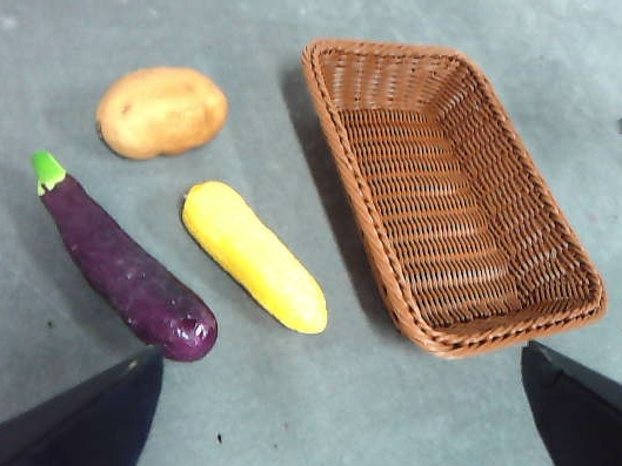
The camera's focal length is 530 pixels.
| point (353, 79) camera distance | 498 millimeters |
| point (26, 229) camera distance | 363 millimeters |
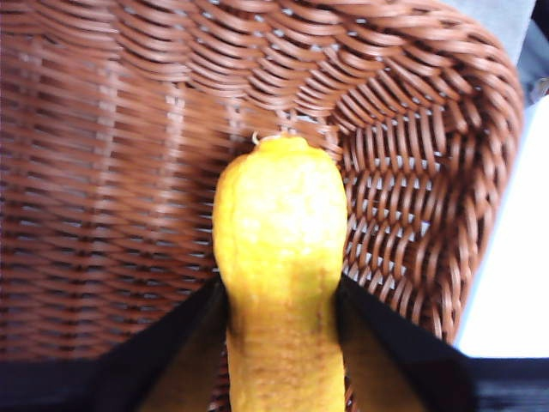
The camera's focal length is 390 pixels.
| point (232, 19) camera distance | 127 millimeters |
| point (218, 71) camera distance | 148 millimeters |
